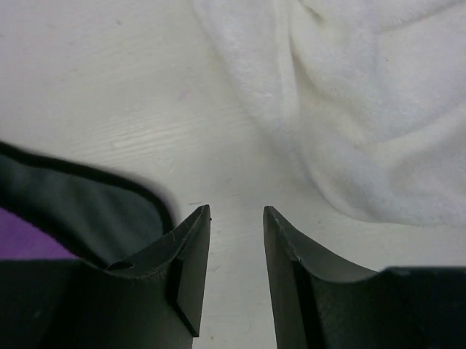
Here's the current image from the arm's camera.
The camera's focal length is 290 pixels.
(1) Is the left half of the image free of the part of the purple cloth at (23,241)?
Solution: No
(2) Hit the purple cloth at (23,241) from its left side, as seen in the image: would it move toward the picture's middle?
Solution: Yes
